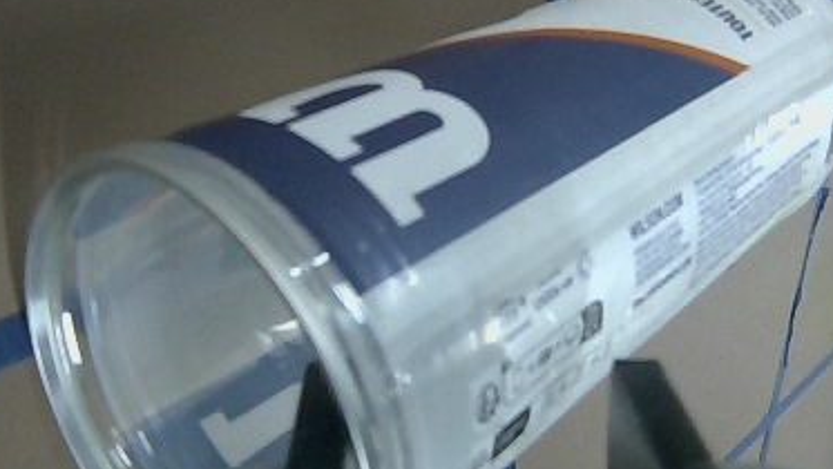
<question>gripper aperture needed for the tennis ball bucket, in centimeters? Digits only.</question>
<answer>6.8</answer>
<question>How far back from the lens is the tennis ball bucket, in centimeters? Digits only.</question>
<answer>15.3</answer>
